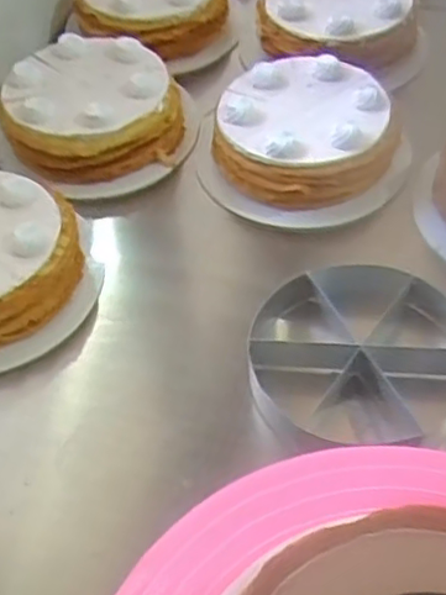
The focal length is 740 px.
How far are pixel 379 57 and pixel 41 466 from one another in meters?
0.561

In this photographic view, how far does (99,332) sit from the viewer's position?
24.92 inches

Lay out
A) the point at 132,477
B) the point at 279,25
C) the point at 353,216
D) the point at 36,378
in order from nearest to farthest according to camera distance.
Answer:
the point at 132,477, the point at 36,378, the point at 353,216, the point at 279,25

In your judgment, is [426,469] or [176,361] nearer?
[426,469]

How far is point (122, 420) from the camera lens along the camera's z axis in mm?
571

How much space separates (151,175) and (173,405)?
272 millimetres

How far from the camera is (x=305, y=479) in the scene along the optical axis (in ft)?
1.261

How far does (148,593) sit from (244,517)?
0.197 feet

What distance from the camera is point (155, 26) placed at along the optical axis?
0.882 m

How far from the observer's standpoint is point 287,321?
2.036ft

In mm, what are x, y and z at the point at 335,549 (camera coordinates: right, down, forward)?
(48, 107, 303)

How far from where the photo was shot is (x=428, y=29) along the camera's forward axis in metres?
0.924

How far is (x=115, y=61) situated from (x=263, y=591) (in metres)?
0.634

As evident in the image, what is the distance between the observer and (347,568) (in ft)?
0.971

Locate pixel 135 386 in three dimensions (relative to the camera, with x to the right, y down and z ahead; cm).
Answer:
(-7.0, 7.3, 59.4)

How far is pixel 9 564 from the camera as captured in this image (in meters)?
0.504

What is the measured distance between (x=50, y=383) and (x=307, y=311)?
221 mm

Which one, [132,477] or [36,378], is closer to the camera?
[132,477]

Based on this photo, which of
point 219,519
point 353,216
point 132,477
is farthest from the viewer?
point 353,216

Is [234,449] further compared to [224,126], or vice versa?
[224,126]

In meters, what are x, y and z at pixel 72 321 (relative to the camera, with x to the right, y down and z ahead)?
(-0.129, 0.022, 0.640)

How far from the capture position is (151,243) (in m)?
0.705

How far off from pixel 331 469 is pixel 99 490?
0.705 ft
